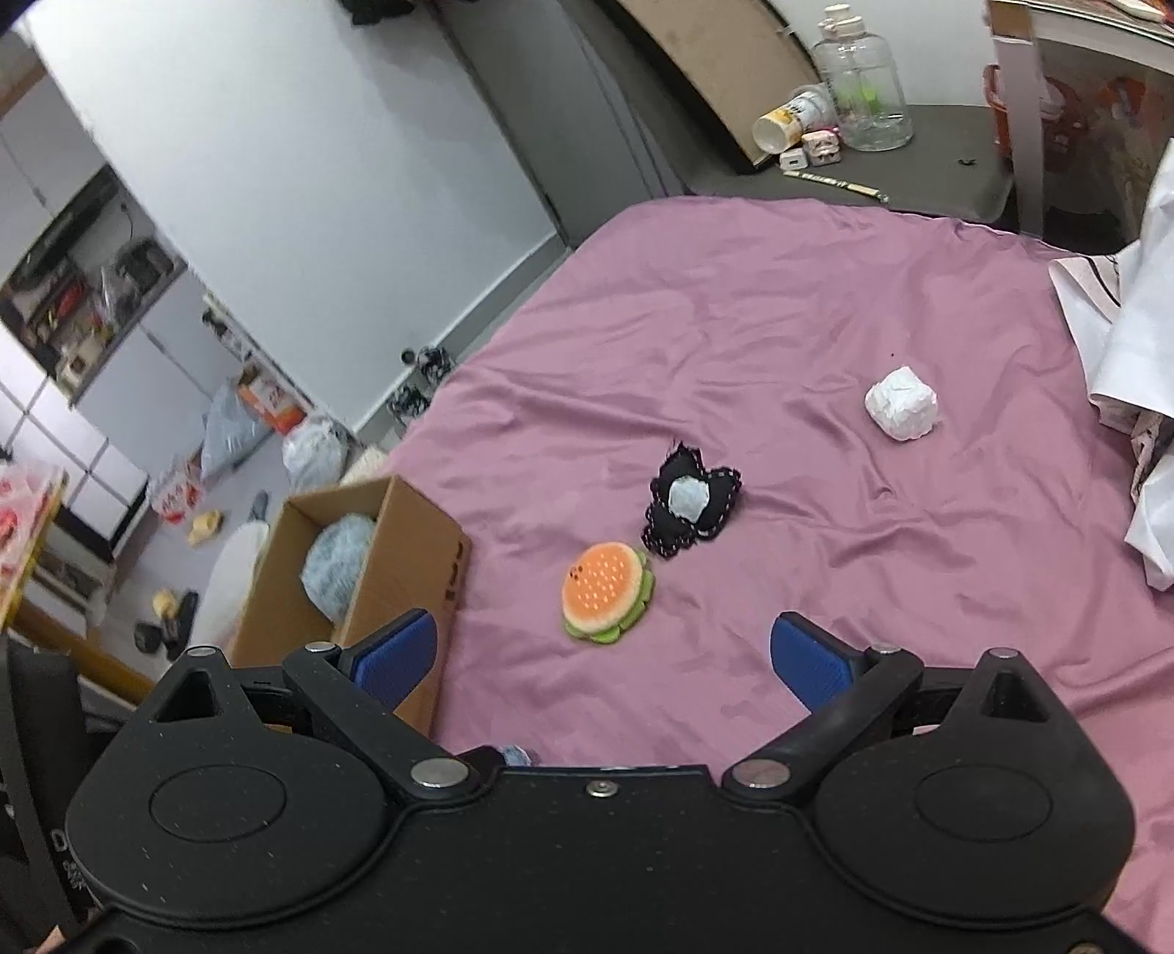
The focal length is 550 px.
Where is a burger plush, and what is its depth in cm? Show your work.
Pixel: (609, 581)
Endpoints: (582, 638), (628, 545)
Apparent span = √((628 − 582)² + (638 − 545)²) = 104 px
Actual span ≈ 6.3 cm
Depth = focal length × actual span / apparent span = 550 × 6.3 / 104 = 33.3 cm
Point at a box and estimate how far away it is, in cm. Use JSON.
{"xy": [417, 558], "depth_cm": 36.3}
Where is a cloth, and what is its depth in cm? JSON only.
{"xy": [735, 329], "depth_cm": 43.7}
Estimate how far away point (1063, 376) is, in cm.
26.1
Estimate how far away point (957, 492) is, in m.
0.27
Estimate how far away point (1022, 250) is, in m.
0.33
